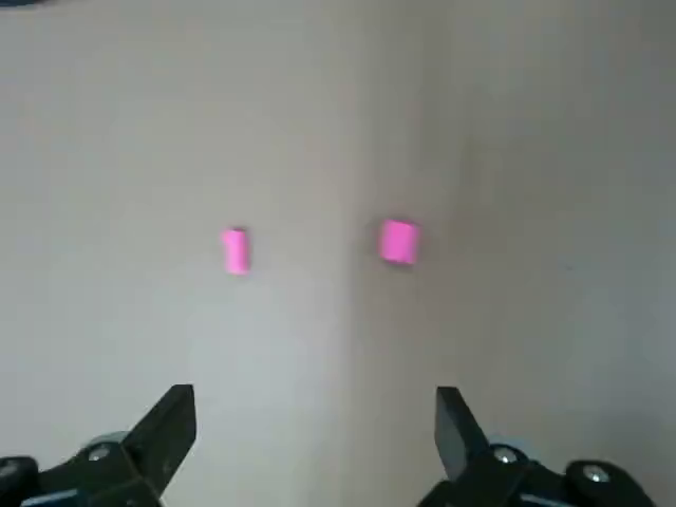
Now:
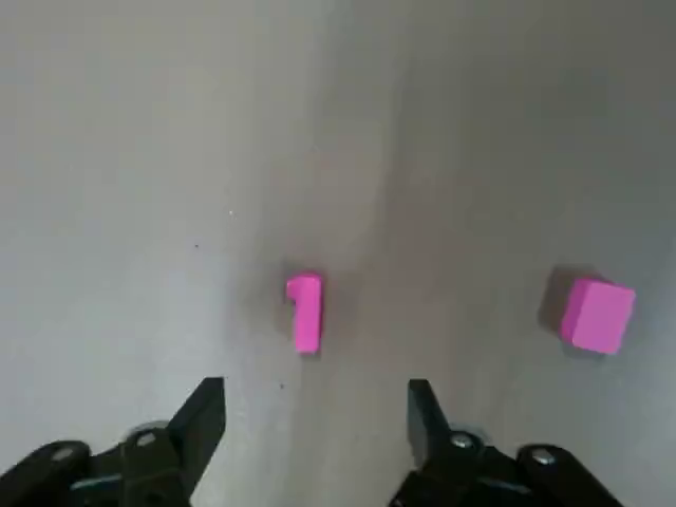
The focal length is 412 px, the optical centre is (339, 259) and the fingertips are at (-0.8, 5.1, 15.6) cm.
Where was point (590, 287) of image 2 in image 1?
[387, 223]
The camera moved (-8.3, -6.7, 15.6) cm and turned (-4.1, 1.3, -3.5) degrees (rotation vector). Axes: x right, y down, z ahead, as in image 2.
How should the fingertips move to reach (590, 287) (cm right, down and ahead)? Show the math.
In image 1: (387, 223)
Lens distortion: small
With the camera's turn undone = (387, 223) rotated by (4.1, -1.3, 3.5) degrees = (381, 196)
Shift in x = 381 - 590 = -209 px
Pixels from centre = 381 - 339 = 42 px
Depth = (focal length * move right - pixels from centre * move ahead) / shift = (412 * (-8.3) - 42 * 15.6) / (-209) = (-3419.6 - 655.2) / (-209) = -4074.8 / (-209) = 19.5 cm
Right of the camera = (x - centre x) * depth / focal length = (590 - 339) * 19.5 / 412 = 11.9 cm
Down from the camera = (y - centre y) * depth / focal length = (287 - 259) * 19.5 / 412 = 1.3 cm
From the fingertips = (right, down, depth) - fingertips = (11.9, 1.3, 19.5) - (-0.8, 5.1, 15.6) = (12.7, -3.8, 3.9) cm
Between the fingers? no
